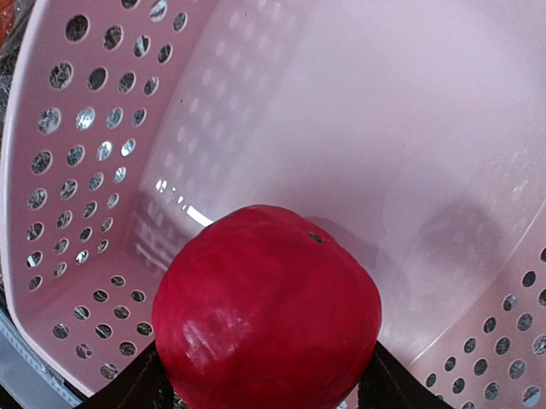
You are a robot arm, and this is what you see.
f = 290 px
### Check whether the distance from the camera to pixel (224, 121) is below 200 millimetres. Reply YES or NO.
YES

### Which is at less depth: pixel (155, 95) or pixel (166, 14)?
Pixel (166, 14)

### Guess how far pixel (44, 141) is from the lens. (Unit: mm) Spell it out.
Seventy-three millimetres

### How far would I have to move to get from pixel (155, 95) to pixel (426, 320) in a straight line? (Unit: mm) Spell it out.
One hundred seventy-six millimetres

